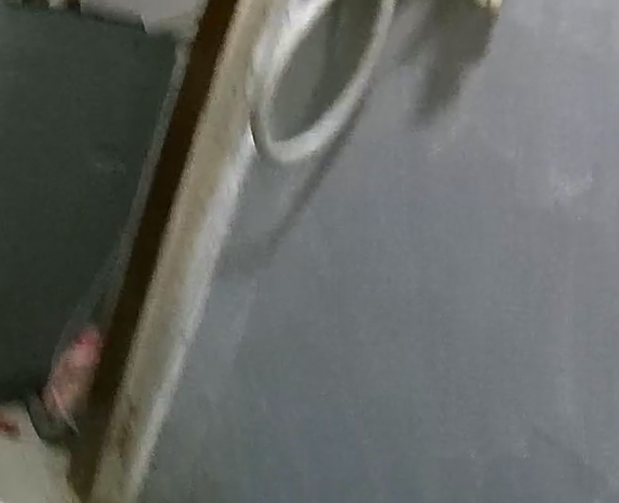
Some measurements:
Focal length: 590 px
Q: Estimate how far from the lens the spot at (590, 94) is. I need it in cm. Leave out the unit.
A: 60.9
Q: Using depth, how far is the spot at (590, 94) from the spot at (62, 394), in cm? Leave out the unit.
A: 109.7
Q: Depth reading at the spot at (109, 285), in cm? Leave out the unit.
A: 117.0
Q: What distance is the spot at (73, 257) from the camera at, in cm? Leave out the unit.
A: 110.4
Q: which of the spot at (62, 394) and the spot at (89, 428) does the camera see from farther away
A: spot at (62, 394)
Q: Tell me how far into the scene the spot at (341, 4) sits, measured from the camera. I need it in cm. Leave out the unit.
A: 80.8
